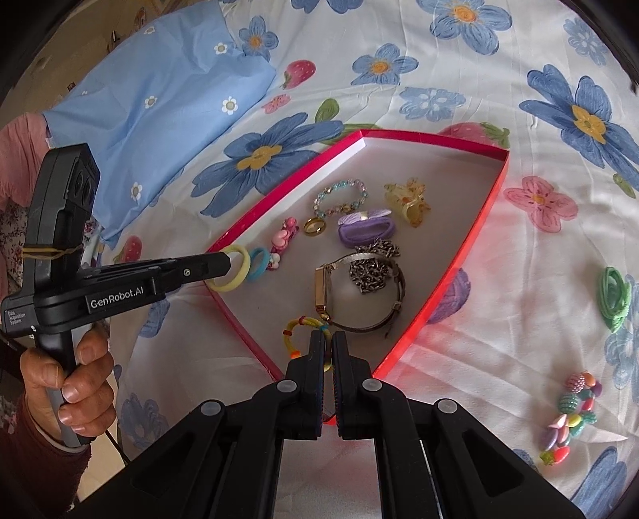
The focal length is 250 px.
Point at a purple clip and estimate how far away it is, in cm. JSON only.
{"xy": [360, 233], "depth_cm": 20.5}
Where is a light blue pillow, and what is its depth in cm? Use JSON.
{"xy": [174, 87], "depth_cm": 47.5}
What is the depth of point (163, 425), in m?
0.138
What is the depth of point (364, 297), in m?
0.172
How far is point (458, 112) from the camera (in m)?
0.278
